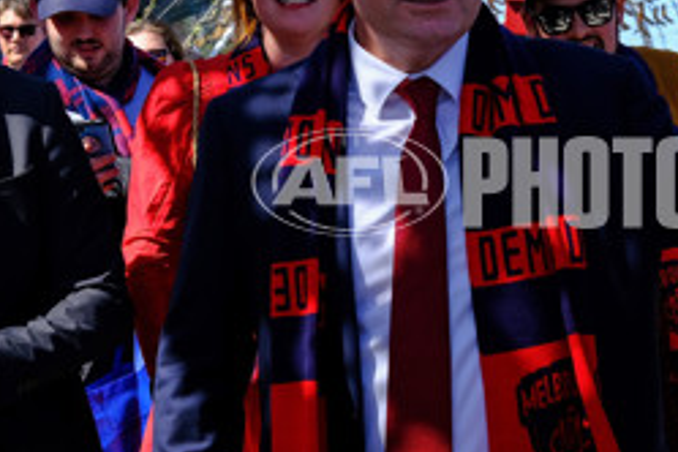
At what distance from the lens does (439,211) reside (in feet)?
8.28

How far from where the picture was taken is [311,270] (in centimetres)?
252

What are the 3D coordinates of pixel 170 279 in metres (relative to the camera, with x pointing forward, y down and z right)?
(4.10, 0.15, -0.47)

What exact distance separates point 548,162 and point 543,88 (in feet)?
0.49

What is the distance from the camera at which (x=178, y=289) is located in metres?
2.63

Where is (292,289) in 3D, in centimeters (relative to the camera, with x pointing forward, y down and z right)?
(252, 11, -8)

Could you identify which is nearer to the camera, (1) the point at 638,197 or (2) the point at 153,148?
(1) the point at 638,197

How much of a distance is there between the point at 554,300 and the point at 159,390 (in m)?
0.72

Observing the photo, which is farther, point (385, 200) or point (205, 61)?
point (205, 61)

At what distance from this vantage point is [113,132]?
5578 mm

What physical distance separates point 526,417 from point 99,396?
109 inches

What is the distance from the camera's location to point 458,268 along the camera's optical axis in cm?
252

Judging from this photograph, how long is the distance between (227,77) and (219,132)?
1617 mm

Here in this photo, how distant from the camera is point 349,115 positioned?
8.79ft

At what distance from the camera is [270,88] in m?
2.73

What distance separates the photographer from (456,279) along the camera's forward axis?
2.52 meters

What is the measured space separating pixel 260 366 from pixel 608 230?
2.21 feet

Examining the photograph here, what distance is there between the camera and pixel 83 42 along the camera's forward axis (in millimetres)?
5693

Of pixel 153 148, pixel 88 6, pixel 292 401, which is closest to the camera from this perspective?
pixel 292 401

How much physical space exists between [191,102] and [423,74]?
171cm

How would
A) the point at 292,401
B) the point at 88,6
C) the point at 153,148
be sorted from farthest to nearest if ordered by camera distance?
the point at 88,6 > the point at 153,148 > the point at 292,401

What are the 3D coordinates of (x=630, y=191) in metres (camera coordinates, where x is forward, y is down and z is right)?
(2.61, -0.06, 0.54)
